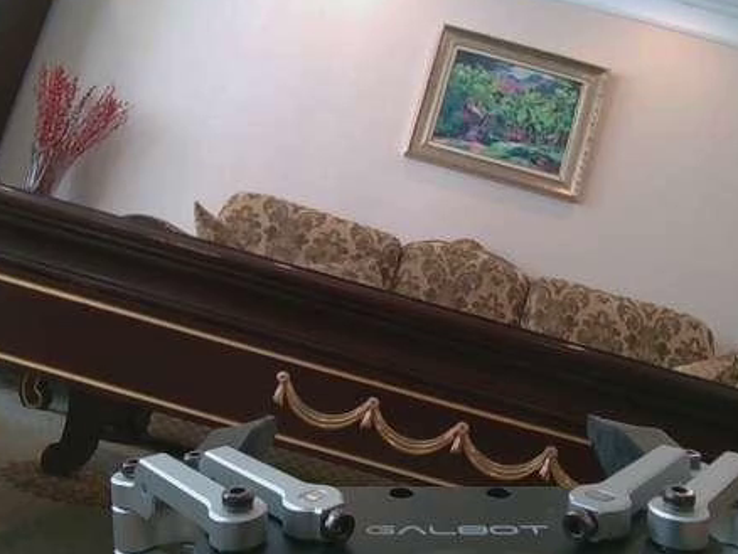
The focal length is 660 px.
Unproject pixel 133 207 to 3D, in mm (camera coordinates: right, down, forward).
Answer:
(-1033, -305, 2953)

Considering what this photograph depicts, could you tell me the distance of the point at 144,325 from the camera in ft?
2.628

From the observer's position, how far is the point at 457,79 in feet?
9.794

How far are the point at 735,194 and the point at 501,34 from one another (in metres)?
1.285

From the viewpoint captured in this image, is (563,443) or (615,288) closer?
(563,443)

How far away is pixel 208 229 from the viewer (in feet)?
7.157

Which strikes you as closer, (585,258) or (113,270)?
(113,270)

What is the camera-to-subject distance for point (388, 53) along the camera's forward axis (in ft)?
9.931

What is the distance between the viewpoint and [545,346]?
73.2 centimetres

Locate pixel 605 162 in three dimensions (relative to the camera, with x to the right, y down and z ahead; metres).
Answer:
(1.065, -0.516, 2.910)

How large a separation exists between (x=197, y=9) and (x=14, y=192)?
8.568ft

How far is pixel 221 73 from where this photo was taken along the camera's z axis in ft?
10.005

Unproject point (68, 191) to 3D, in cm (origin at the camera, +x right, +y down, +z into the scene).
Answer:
(-132.4, -38.0, 296.3)

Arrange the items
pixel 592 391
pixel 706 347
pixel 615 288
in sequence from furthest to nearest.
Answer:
1. pixel 615 288
2. pixel 706 347
3. pixel 592 391

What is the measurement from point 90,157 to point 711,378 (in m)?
2.682

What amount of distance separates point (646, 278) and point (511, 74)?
1.099 meters

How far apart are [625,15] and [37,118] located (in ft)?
8.707

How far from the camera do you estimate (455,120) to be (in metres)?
2.964

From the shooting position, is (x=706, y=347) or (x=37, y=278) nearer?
(x=37, y=278)

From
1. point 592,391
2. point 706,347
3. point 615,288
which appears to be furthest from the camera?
point 615,288

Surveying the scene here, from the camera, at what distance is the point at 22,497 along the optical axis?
125.9 centimetres

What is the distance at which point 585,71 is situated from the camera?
9.693ft

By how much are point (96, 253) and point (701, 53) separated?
3.024 meters
